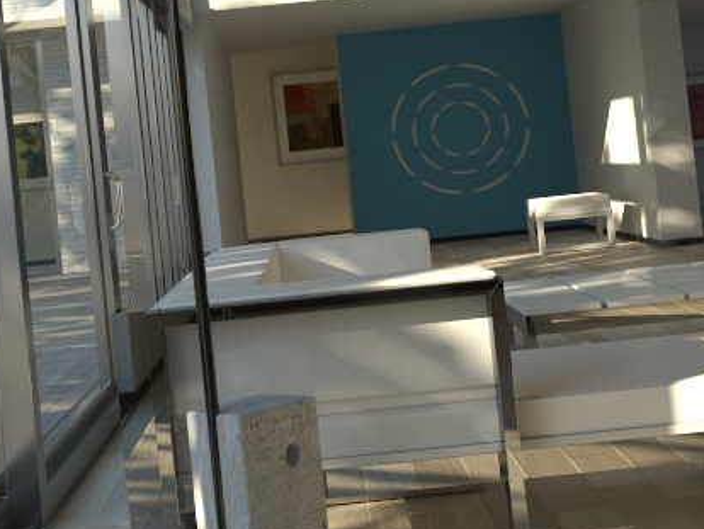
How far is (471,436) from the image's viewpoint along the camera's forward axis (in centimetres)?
338

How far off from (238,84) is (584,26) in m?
6.10

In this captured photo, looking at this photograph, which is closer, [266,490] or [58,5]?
[266,490]

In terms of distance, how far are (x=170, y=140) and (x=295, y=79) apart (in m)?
7.52

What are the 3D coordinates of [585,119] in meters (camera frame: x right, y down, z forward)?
(2.24, -1.39, 14.47)

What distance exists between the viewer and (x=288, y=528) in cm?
291

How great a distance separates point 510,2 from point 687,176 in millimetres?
2661

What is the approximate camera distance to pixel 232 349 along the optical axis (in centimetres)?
334

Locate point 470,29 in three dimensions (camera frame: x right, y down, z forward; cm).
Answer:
(120, -237, 1517)

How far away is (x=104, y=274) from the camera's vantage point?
19.5 ft

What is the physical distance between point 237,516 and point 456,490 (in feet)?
4.60

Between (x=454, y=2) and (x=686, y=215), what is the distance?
2.79m

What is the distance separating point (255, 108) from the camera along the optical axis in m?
19.0

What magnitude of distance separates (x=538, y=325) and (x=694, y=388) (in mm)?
2321

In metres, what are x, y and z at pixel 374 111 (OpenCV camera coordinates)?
(0.23, -1.55, 15.19)

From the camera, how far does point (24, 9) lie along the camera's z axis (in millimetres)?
4758

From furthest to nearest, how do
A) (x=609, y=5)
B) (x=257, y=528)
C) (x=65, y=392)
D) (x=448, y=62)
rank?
(x=448, y=62), (x=609, y=5), (x=65, y=392), (x=257, y=528)

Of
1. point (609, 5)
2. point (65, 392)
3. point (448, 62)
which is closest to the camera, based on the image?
point (65, 392)

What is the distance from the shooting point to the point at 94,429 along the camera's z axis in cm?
519

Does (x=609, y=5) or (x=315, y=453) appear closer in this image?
(x=315, y=453)

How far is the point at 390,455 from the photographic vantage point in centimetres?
337

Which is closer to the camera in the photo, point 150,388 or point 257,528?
point 257,528

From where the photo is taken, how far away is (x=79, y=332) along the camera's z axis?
5304 millimetres
